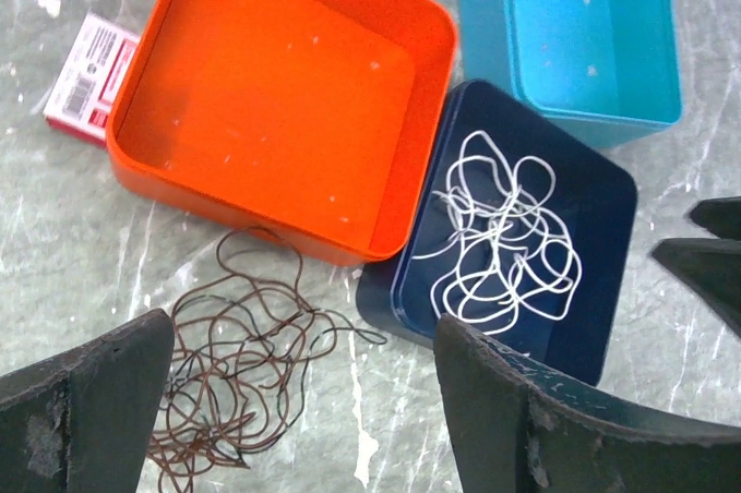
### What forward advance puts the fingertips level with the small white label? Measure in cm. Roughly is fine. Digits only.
17

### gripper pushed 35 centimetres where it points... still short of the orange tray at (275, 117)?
no

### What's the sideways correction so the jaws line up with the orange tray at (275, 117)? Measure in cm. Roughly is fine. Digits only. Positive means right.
-3

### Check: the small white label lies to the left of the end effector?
yes

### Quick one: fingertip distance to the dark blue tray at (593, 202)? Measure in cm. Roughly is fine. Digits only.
35

